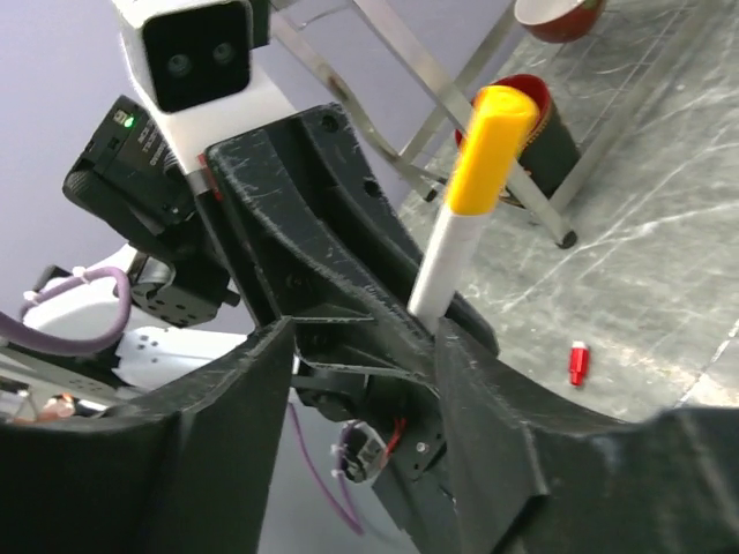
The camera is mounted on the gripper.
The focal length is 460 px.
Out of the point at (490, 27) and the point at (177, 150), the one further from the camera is the point at (490, 27).
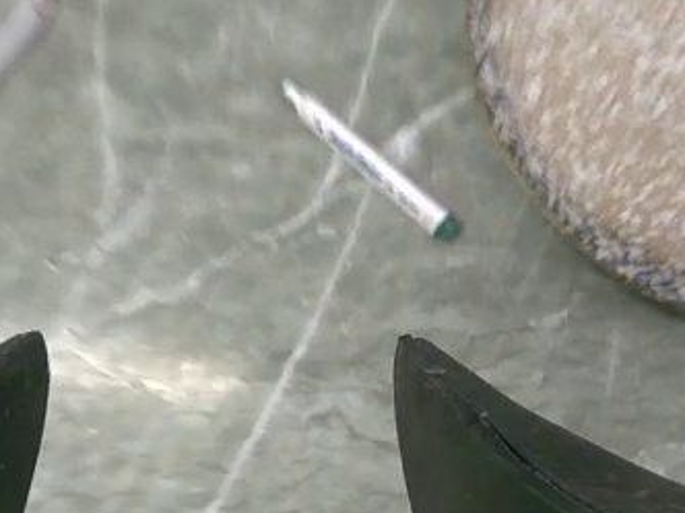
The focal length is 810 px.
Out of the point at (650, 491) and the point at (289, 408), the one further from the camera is the point at (289, 408).
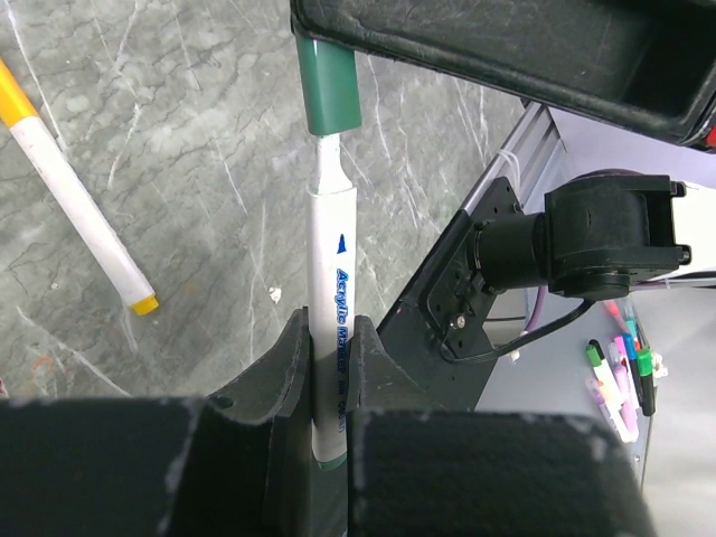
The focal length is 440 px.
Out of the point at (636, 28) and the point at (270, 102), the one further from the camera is the point at (270, 102).
